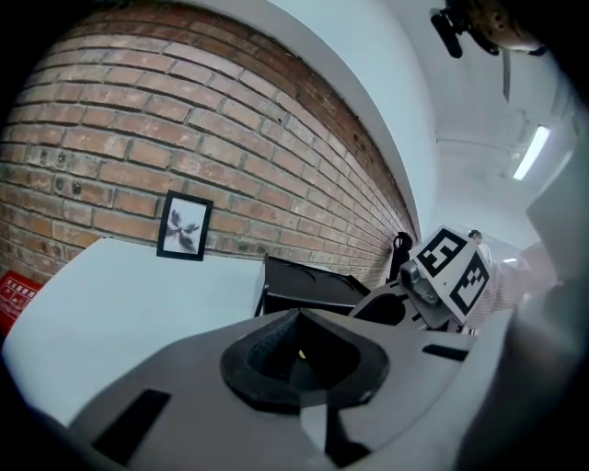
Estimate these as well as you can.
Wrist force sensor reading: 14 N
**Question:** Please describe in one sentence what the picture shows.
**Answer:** A wide-angle view past a gripper shows a white surface with a small framed picture and a dark object beside a wall, with black-and-white square markers on another device to the right.

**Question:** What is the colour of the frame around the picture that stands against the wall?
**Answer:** The frame is black.

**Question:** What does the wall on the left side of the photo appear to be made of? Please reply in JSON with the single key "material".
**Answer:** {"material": "brick"}

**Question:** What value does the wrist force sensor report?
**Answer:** 14 N

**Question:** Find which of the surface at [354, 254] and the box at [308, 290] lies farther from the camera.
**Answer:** The surface at [354, 254].

